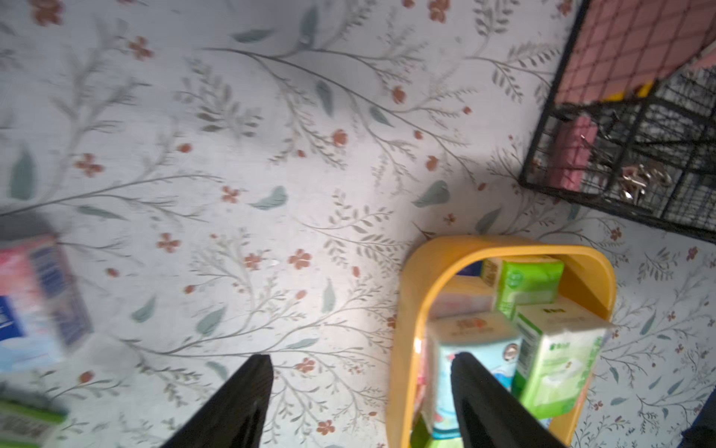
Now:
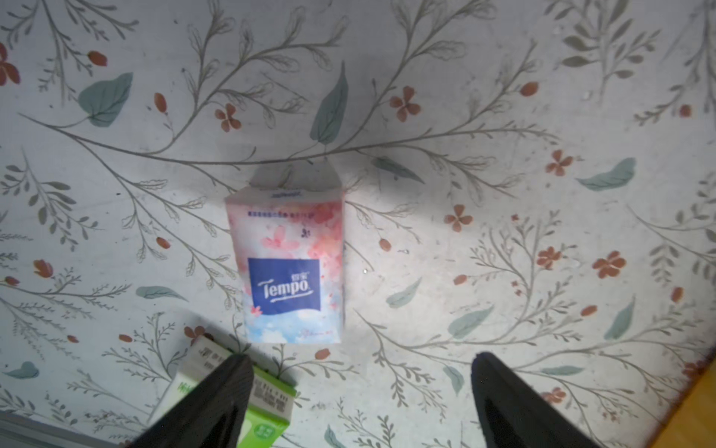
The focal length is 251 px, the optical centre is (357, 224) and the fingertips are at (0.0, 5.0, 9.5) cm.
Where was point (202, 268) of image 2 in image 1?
out of view
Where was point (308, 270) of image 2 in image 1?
[2, 305]
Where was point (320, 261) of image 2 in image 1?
[9, 296]
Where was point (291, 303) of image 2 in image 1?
out of view
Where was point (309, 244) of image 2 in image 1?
out of view
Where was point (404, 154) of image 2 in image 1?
[103, 201]
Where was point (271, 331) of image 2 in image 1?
out of view
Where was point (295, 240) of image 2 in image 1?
out of view
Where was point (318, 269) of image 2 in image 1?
[8, 303]
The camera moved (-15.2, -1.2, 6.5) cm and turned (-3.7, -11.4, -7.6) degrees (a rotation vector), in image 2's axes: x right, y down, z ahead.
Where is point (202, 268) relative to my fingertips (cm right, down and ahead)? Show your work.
Same point in image 1: out of view, so can't triangulate
Depth ≈ 15.1 cm
Right of the camera = (x - centre x) × depth / focal length = (202 - 357) × 15.1 / 251 = -9.3 cm
Down from the camera = (y - centre y) × depth / focal length = (268 - 224) × 15.1 / 251 = 2.6 cm
Offset = (right, down, depth) - fingertips = (-9.3, 2.6, 15.1) - (0.0, 5.0, 9.5) = (-9.3, -2.4, 5.6) cm
Would the fingertips close on that exact spot? no
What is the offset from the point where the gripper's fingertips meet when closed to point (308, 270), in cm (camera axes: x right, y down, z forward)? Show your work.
Same point in image 1: (2, 305)
Lens distortion: small
Without the rotation = (2, 305) rotated by (3.7, 11.4, 7.6) degrees = (118, 239)
Shift in x = 118 - 308 = -190 px
Pixels from centre = 118 - 357 = -239 px
Depth = (focal length × move right - pixels from centre × move ahead) / shift = (251 × (-15.2) - (-239) × 6.5) / (-190) = (-3815.2 - (-1553.5)) / (-190) = -2261.7 / (-190) = 11.9 cm
Right of the camera = (x - centre x) × depth / focal length = (308 - 357) × 11.9 / 251 = -2.3 cm
Down from the camera = (y - centre y) × depth / focal length = (270 - 224) × 11.9 / 251 = 2.2 cm
Offset = (right, down, depth) - fingertips = (-2.3, 2.2, 11.9) - (0.0, 5.0, 9.5) = (-2.3, -2.8, 2.4) cm
Would the fingertips close on that exact spot? no
